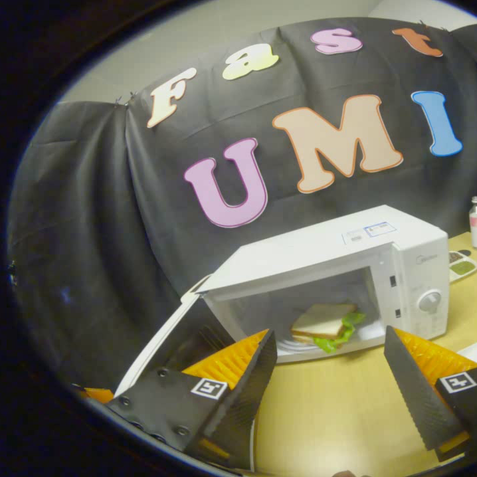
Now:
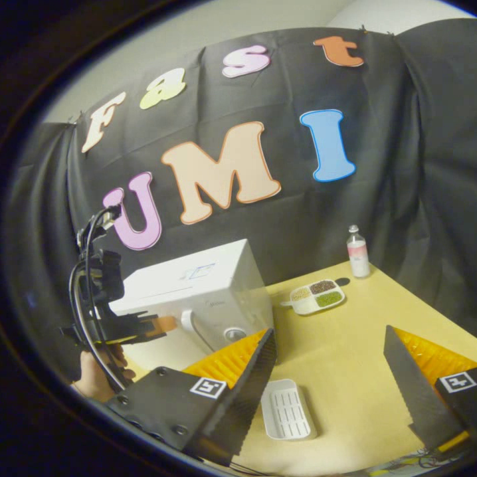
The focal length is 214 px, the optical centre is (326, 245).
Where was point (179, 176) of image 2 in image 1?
[296, 141]
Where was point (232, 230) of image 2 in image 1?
[351, 203]
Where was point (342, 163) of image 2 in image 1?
[452, 140]
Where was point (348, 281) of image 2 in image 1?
[469, 252]
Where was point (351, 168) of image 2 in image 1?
[459, 145]
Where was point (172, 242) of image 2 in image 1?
[276, 217]
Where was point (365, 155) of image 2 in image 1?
[467, 135]
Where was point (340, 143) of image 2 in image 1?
[448, 122]
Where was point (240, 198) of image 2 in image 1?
[364, 167]
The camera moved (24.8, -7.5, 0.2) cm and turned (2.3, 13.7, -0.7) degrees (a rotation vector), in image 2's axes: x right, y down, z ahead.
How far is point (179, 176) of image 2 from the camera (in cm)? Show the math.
Same point in image 1: (296, 141)
Lens distortion: too large to triangulate
Estimated depth: about 54.3 cm
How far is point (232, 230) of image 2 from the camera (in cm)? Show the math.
Same point in image 1: (351, 203)
Lens distortion: too large to triangulate
Estimated depth: about 66.7 cm
